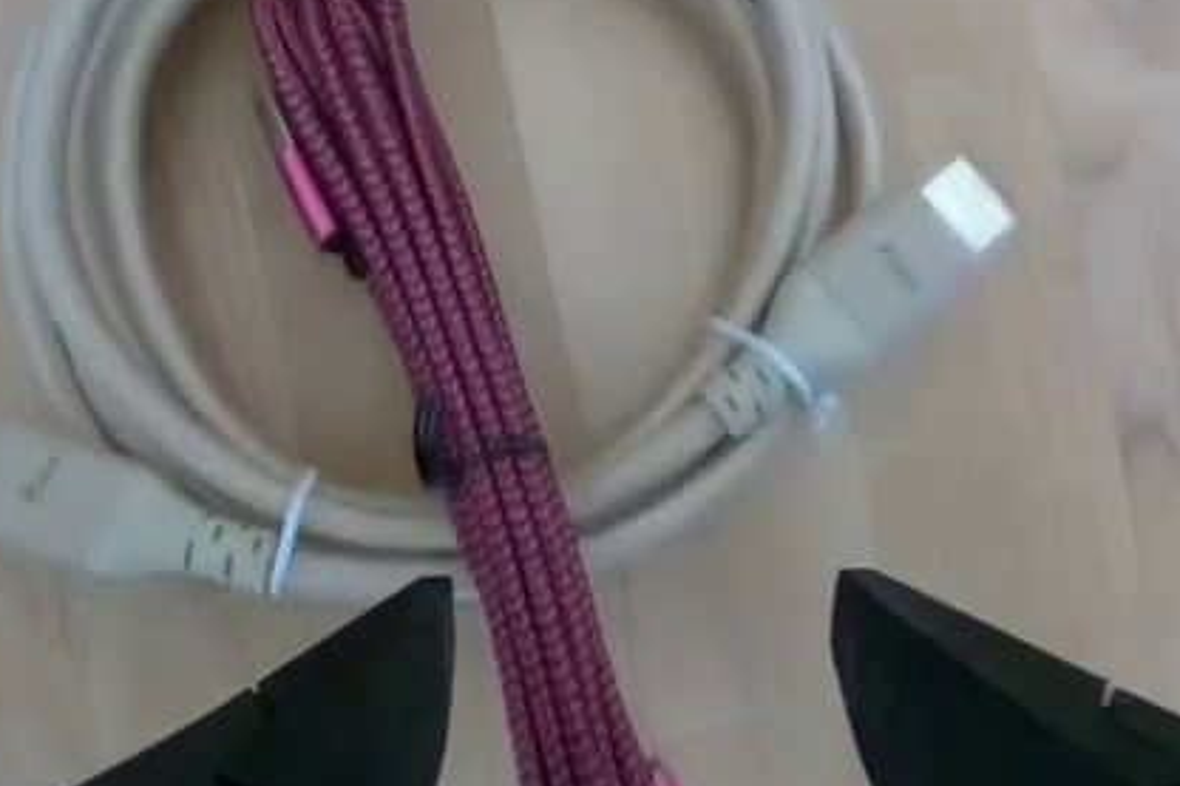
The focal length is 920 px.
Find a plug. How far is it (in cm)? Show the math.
Pixel: (46, 497)
Endpoints: (65, 563), (97, 451)
Span in pixels = sqrt((97 - 65)^2 + (563 - 451)^2) = 116 px
Actual span: about 1.7 cm
Distance from the camera = focal length * actual span / span in pixels = 920 * 1.7 / 116 = 13.5 cm
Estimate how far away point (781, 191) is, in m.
0.150
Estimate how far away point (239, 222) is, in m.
0.155
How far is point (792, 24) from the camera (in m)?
0.149
